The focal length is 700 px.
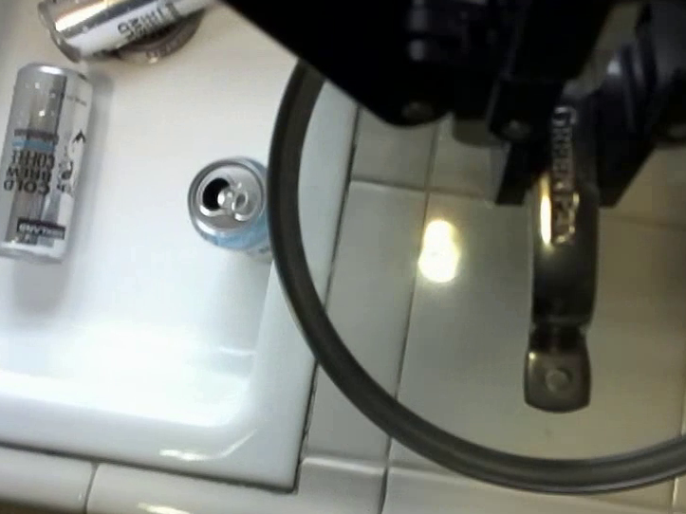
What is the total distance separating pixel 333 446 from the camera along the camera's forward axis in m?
0.296

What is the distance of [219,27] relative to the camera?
14.92 inches

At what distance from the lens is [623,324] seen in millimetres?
299

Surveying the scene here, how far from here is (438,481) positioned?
0.952 ft

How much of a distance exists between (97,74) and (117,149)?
0.042 m

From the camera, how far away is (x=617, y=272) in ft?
0.991

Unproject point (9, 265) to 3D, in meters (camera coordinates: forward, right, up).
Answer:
(0.393, -0.174, -0.004)

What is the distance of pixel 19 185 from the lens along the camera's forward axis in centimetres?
36.8

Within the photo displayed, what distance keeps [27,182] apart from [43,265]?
1.82 inches

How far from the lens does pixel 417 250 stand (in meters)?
0.315

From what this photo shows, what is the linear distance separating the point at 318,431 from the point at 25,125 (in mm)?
214

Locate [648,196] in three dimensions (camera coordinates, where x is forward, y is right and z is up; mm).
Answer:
(304, 140, 28)

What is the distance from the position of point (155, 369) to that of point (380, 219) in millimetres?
145

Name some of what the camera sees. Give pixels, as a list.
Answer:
- silver lid [547, 472]
- silver strap handle [562, 286]

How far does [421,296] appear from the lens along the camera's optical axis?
1.030ft
